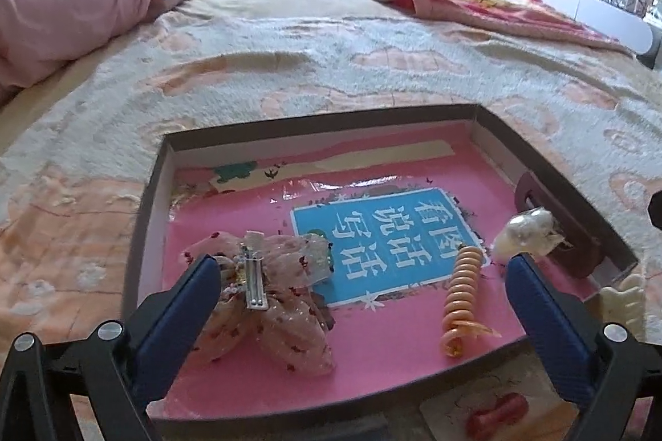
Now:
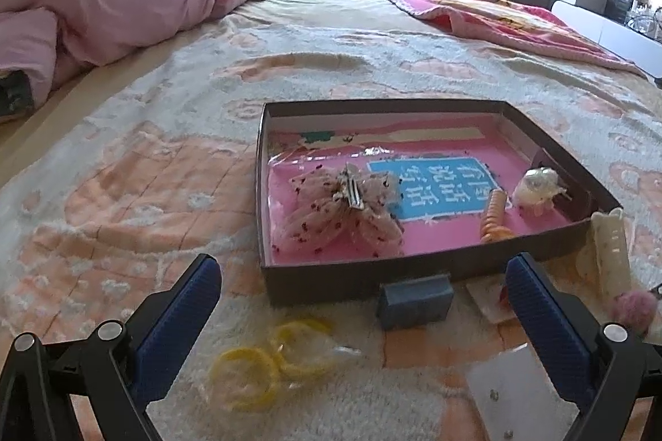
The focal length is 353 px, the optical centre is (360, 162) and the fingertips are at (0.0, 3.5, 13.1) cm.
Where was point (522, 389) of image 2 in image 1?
out of view
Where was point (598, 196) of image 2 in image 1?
[606, 243]
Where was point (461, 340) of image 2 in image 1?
out of view
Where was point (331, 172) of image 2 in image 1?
[230, 245]
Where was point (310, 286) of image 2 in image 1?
[195, 430]
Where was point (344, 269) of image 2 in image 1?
[235, 421]
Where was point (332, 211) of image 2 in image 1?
[223, 314]
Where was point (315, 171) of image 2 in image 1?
[211, 241]
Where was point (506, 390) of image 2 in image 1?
out of view
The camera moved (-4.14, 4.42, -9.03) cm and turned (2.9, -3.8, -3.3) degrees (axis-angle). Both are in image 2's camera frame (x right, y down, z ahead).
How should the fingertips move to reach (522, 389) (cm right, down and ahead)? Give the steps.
Same point in image 1: out of view, so can't triangulate
Depth by eye: about 14.4 cm
Right of the camera: about 8.6 cm
Down from the camera: about 12.1 cm
Offset = (right, down, depth) - fingertips = (8.6, 12.1, 14.4) - (0.0, 3.5, 13.1) = (8.6, 8.6, 1.3) cm
Would the fingertips close on that exact spot? no
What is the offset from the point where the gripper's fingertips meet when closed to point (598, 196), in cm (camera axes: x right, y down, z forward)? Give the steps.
Same point in image 1: (606, 243)
Lens distortion: too large to triangulate
Depth by eye: about 27.6 cm
Right of the camera: about 22.5 cm
Down from the camera: about 3.2 cm
Offset = (right, down, depth) - fingertips = (22.5, 3.2, 27.6) - (0.0, 3.5, 13.1) = (22.5, -0.3, 14.5) cm
Would the fingertips close on that exact spot? no
